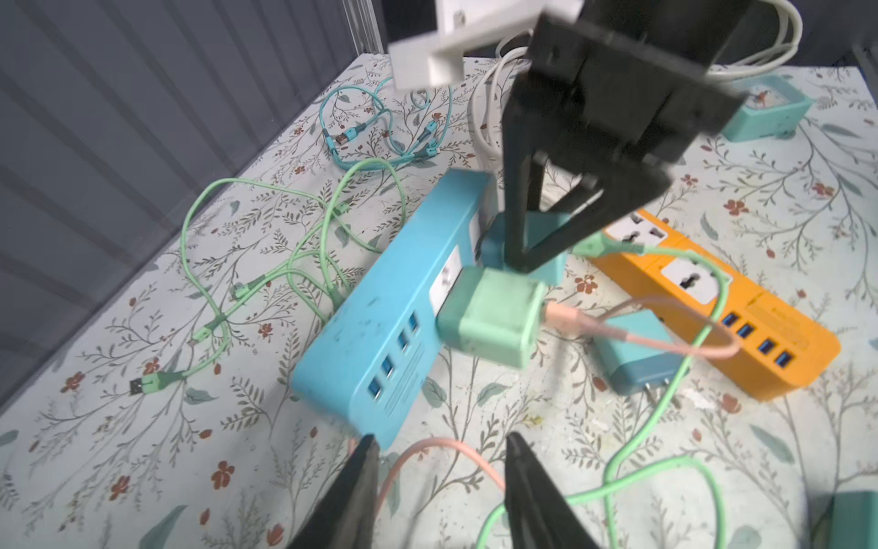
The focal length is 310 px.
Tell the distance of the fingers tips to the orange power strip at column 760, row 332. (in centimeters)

Around 22.9 cm.

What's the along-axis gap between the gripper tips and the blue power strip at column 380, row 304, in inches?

Around 2.2 in.

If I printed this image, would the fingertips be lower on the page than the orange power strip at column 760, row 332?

Yes.

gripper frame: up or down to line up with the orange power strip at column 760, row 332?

Down.

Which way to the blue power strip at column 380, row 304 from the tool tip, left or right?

Left.

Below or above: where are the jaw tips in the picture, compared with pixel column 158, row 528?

Above.

